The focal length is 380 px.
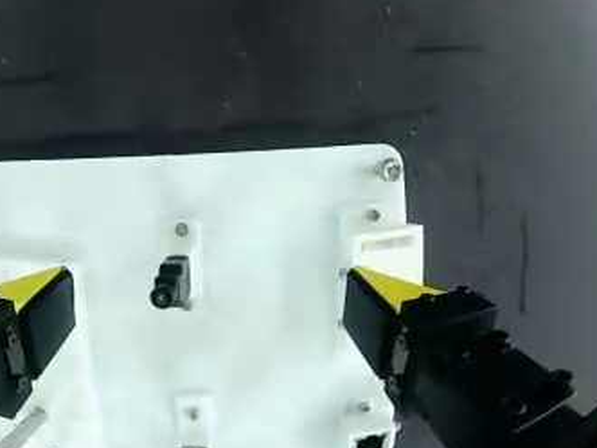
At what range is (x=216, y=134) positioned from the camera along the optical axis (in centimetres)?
15.4

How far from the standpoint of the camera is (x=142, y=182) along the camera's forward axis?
0.144m

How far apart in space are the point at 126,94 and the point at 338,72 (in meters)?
0.095

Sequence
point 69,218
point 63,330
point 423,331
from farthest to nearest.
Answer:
point 69,218 → point 63,330 → point 423,331

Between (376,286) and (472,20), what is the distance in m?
0.158

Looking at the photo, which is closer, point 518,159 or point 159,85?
point 159,85

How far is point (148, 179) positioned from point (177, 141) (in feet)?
0.069

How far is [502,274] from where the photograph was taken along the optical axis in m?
0.183

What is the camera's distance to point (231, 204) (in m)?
0.150

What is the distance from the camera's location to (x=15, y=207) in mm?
135

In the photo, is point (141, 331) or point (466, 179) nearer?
point (141, 331)

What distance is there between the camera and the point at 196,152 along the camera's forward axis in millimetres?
153

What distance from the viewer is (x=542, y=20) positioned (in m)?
0.179

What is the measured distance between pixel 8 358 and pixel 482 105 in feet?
0.698

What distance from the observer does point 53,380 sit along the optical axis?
0.455 ft

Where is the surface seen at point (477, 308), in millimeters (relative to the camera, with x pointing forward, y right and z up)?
(79, 41, -21)

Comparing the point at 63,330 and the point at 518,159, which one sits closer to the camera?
the point at 63,330

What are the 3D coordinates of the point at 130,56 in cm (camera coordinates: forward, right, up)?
(14.5, -7.4, 7.3)

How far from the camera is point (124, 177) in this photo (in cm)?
14.2

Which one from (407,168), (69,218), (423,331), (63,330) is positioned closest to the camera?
(423,331)

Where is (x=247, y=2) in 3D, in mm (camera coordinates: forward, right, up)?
(151, -21, 100)

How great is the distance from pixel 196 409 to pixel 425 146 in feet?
0.514

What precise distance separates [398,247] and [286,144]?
0.063 meters
